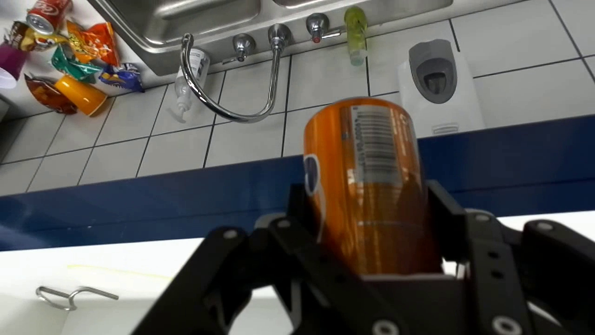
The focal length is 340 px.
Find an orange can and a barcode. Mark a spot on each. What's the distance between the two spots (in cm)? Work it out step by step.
Orange can: at (369, 186), depth ≈ 13.6 cm
Barcode: at (376, 144), depth ≈ 14.4 cm
Gap in the image plane ≈ 1.8 cm
Depth gap = 14.4 - 13.6 = 0.8 cm
Total distance = sqrt(gap in the image plane^2 + depth gap^2) = sqrt(1.8^2 + 0.8^2) = 2.0 cm
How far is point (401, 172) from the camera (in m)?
0.14
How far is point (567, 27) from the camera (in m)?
0.70
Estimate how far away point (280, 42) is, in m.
0.87
